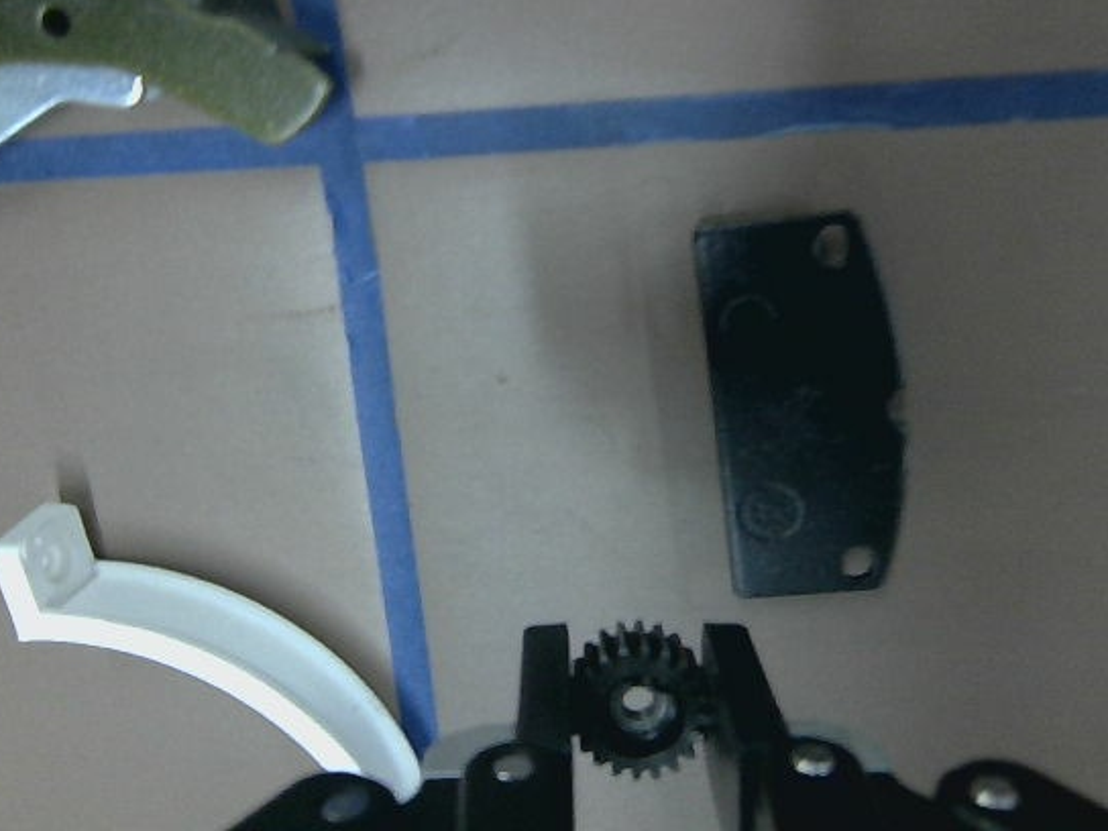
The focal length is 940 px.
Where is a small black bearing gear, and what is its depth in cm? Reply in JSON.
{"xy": [640, 683], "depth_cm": 14.5}
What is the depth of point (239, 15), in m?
0.17
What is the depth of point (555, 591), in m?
0.22
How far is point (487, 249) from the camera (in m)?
0.20
